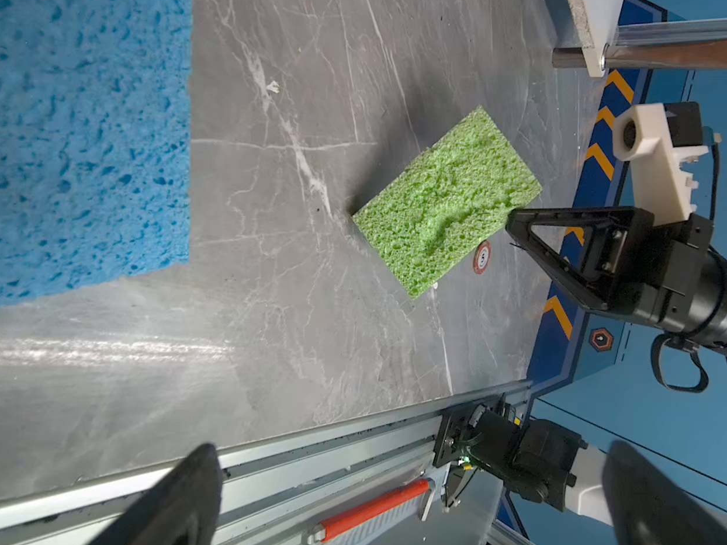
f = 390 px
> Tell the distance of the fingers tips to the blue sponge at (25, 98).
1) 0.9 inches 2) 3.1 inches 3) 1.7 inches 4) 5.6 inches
4) 5.6 inches
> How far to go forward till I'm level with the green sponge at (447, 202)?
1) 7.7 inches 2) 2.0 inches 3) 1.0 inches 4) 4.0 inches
1) 7.7 inches
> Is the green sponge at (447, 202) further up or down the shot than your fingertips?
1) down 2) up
2) up
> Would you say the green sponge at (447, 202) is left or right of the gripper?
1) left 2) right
2) right
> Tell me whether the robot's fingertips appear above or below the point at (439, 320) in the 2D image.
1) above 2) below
2) below
